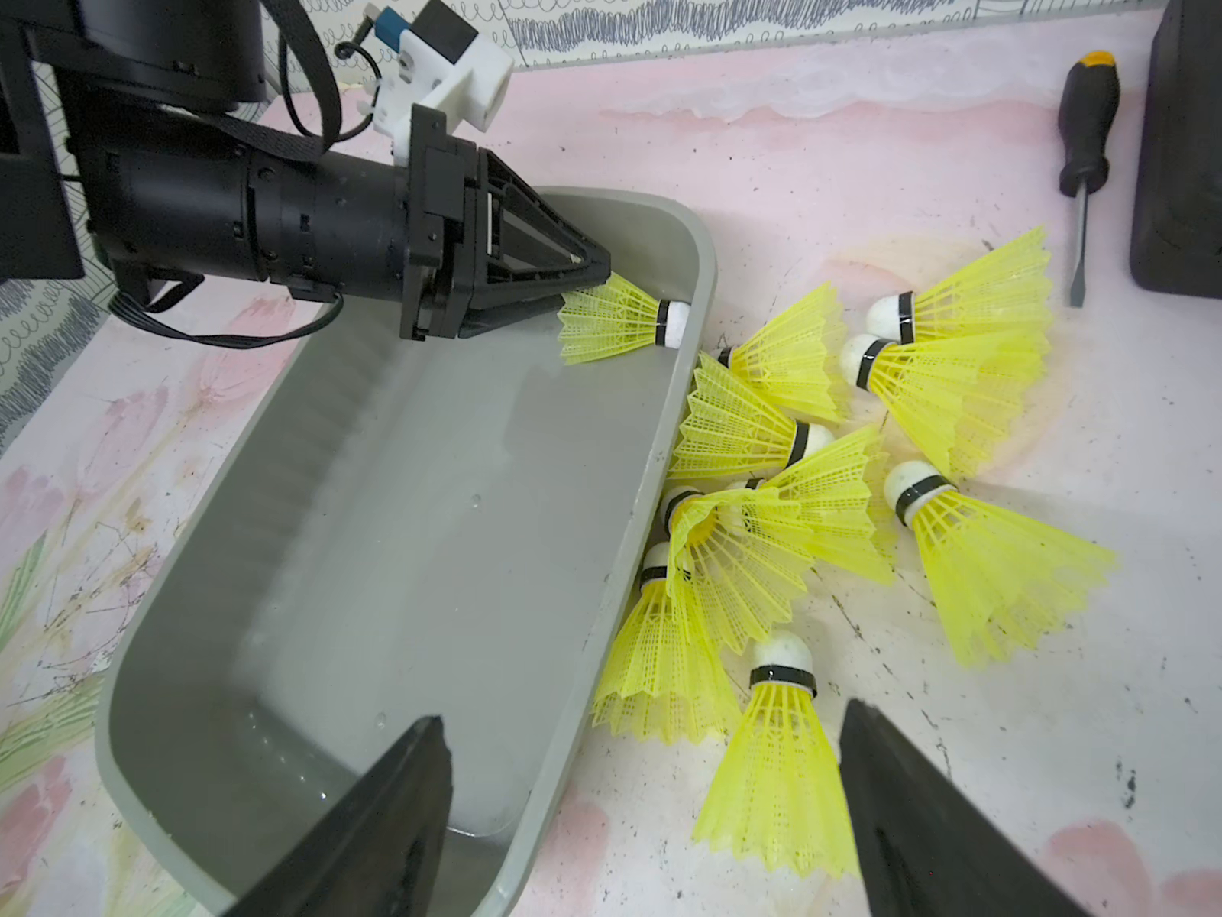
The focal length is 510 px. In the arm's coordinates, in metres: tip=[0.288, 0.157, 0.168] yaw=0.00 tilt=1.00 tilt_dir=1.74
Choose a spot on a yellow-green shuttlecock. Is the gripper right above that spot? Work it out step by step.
Yellow-green shuttlecock: at (1011, 575)
Spot straight below the gripper: (723, 751)
Error right in the picture ≈ 0.105 m
Error up in the picture ≈ 0.049 m
Picture right, in the arm's axes = (cos(yaw), sin(yaw)) = (cos(0.00), sin(0.00)) = (1.000, 0.000)
Picture up, in the arm's axes = (-sin(yaw), cos(yaw)) = (0.000, 1.000)
Move = error right · picture right + error up · picture up = 0.105 · (1.000, 0.000) + 0.049 · (0.000, 1.000) = (0.105, 0.049) m
Target = tip + move = (0.288, 0.157) + (0.105, 0.049) = (0.393, 0.206) m
Length of the move = √(0.105² + 0.049²) = 0.116 m
Lined up (within 0.02 m)? 0.116 ≥ 0.02, so no
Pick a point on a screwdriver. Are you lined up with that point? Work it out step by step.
Screwdriver: at (1093, 87)
Spot straight below the gripper: (723, 751)
Error right in the picture ≈ 0.228 m
Error up in the picture ≈ 0.301 m
Picture right, in the arm's axes = (cos(yaw), sin(yaw)) = (cos(0.00), sin(0.00)) = (1.000, 0.000)
Picture up, in the arm's axes = (-sin(yaw), cos(yaw)) = (0.000, 1.000)
Move = error right · picture right + error up · picture up = 0.228 · (1.000, 0.000) + 0.301 · (0.000, 1.000) = (0.228, 0.301) m
Target = tip + move = (0.288, 0.157) + (0.228, 0.301) = (0.516, 0.458) m
Length of the move = √(0.228² + 0.301²) = 0.378 m
Lined up (within 0.02 m)? 0.378 ≥ 0.02, so no
